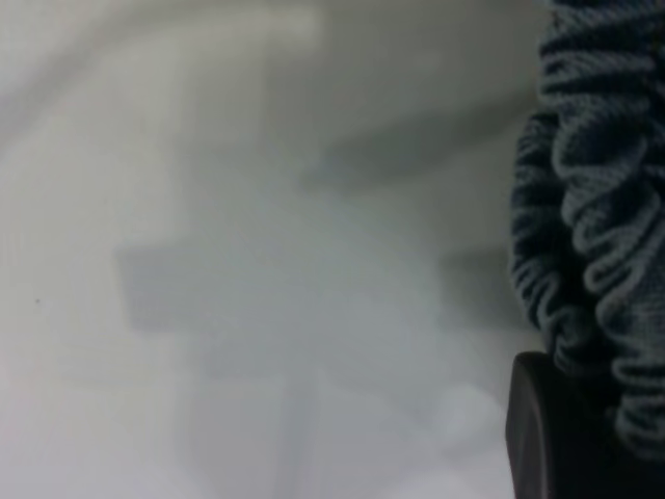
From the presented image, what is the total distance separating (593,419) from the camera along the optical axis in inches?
4.06

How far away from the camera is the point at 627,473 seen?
0.089 metres

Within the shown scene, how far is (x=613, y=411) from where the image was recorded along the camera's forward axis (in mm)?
107

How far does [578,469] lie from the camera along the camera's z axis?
88 mm

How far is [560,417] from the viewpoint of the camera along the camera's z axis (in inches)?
4.03

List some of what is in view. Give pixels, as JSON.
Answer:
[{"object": "ruched band", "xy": [596, 208]}]

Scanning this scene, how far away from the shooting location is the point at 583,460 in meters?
0.091

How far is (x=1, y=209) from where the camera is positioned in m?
0.117

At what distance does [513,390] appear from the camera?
5.04 inches
